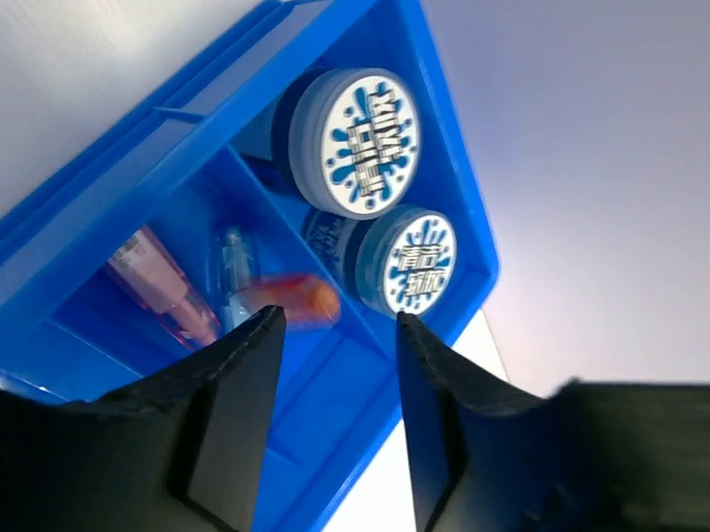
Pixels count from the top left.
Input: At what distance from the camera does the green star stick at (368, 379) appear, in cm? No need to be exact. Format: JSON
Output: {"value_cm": null}
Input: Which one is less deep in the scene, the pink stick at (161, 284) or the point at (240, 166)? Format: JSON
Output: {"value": "point at (240, 166)"}
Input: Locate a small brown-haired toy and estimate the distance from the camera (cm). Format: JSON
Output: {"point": null, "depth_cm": null}
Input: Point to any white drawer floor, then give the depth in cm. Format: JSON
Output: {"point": null, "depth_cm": null}
